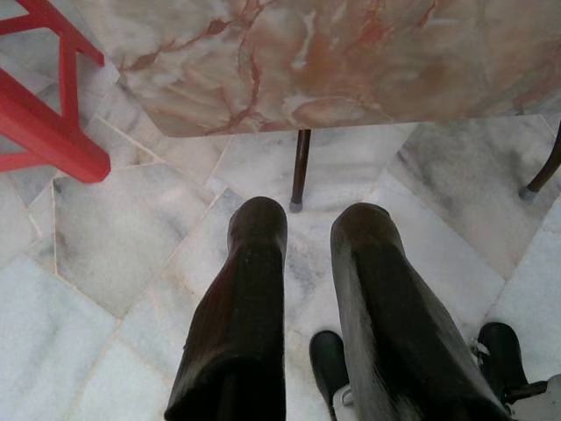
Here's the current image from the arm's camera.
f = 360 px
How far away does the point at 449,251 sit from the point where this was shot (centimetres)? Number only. 67.5
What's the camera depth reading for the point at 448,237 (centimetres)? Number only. 68.3
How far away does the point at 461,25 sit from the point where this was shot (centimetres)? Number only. 33.8
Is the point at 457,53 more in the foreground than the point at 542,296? yes
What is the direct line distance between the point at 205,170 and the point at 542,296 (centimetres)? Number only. 69.6
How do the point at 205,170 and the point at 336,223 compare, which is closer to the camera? point at 336,223
